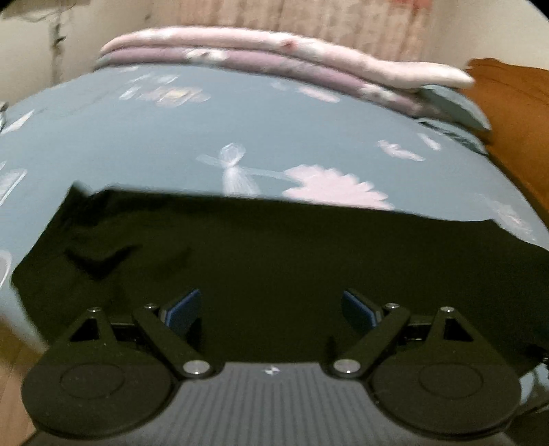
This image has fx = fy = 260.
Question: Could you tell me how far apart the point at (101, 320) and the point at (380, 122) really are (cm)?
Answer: 81.5 centimetres

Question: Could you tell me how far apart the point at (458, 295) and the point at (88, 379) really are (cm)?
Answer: 30.6 centimetres

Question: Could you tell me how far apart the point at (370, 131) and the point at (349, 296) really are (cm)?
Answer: 57.1 centimetres

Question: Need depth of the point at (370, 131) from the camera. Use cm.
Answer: 57.8 centimetres

